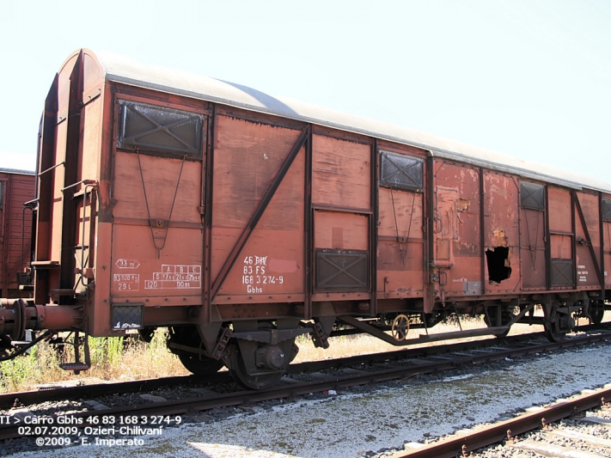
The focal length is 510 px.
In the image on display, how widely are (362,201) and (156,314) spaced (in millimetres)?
3600

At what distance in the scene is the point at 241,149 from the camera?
687 centimetres

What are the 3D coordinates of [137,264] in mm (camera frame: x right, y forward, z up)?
(-1963, 5972, -411)

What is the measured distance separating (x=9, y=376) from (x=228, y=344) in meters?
3.98

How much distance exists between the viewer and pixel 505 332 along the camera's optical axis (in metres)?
11.0

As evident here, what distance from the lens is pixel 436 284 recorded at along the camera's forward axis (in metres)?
9.02

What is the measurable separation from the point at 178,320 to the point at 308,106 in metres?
3.77

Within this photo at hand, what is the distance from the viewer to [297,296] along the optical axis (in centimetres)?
722

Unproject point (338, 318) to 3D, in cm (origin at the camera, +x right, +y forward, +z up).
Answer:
(53, 817, -144)

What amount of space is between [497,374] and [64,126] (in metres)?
7.92

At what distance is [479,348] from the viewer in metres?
11.4

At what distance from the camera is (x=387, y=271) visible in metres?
8.37

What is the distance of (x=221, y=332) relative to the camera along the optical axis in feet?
22.2

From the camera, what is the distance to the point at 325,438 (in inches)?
211

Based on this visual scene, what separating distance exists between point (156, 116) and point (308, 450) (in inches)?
166

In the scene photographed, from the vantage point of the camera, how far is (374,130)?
8.42 metres

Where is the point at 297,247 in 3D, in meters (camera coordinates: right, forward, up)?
(-0.11, 7.30, -0.26)

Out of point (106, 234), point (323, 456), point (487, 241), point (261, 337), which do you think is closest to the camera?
point (323, 456)

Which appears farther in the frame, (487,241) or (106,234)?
(487,241)

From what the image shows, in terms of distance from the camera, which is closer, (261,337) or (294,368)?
(261,337)

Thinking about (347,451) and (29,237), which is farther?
(29,237)

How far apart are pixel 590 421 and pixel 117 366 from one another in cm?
706

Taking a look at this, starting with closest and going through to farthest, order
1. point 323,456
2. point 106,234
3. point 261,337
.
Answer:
point 323,456
point 106,234
point 261,337
